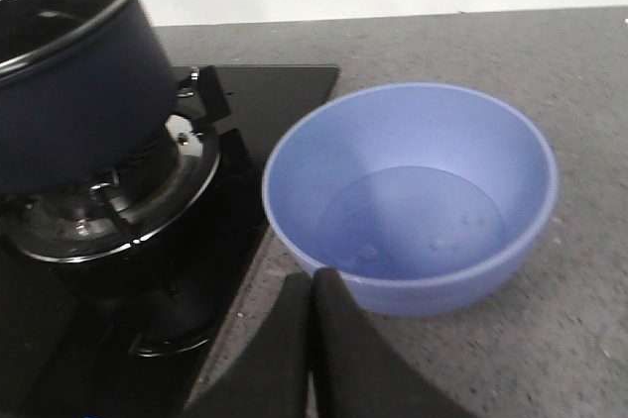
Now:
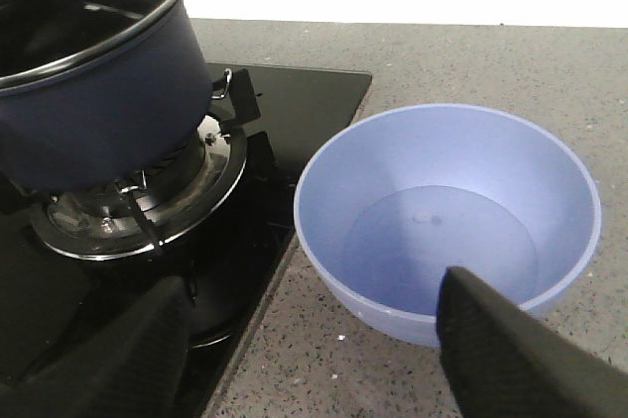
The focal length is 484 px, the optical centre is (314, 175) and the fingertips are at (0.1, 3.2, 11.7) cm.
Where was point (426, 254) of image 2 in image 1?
[398, 231]
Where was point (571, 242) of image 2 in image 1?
[531, 204]
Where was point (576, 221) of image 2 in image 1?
[537, 187]
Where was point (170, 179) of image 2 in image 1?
[142, 178]
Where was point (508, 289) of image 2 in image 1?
[478, 257]
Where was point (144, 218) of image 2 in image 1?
[118, 217]
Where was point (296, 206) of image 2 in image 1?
[264, 192]
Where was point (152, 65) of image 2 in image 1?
[109, 63]
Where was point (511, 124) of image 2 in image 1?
[470, 99]
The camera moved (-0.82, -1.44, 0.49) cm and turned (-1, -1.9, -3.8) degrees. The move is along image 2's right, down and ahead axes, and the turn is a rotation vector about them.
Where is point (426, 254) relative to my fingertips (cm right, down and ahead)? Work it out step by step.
Same point in image 1: (398, 231)
Lens distortion: small
Corrected for the turn = (398, 231) rotated by (1, 1.9, 3.8) degrees = (411, 229)
Parallax in y = 229 - 254 = -25 px
Pixels from centre = 229 - 175 = 54 px
Depth = (focal length * move down - pixels from centre * move ahead) / parallax = (484 * (-1.44) - 54 * 0.49) / (-25) = (-696.96 - 26.46) / (-25) = -723.42 / (-25) = 28.9 cm
Right of the camera = (x - centre x) * depth / focal length = (426 - 314) * 28.9 / 484 = 6.7 cm
Down from the camera = (y - centre y) * depth / focal length = (254 - 175) * 28.9 / 484 = 4.7 cm
Offset = (right, down, depth) - fingertips = (6.7, 4.7, 28.9) - (0.1, 3.2, 11.7) = (6.6, 1.5, 17.2) cm
Is that point where the fingertips would close? no
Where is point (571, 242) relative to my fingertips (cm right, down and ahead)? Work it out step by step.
Same point in image 1: (531, 204)
Lens distortion: small
Corrected for the turn = (531, 204) rotated by (1, 1.9, 3.8) degrees = (548, 211)
Parallax in y = 211 - 242 = -31 px
Pixels from centre = 211 - 175 = 36 px
Depth = (focal length * move down - pixels from centre * move ahead) / parallax = (484 * (-1.44) - 36 * 0.49) / (-31) = (-696.96 - 17.64) / (-31) = -714.6 / (-31) = 23.1 cm
Right of the camera ~ 12.1 cm
Down from the camera ~ 3.2 cm
Offset = (right, down, depth) - fingertips = (12.1, 3.2, 23.1) - (0.1, 3.2, 11.7) = (12.0, 0.0, 11.4) cm
Is that point where the fingertips would close? no
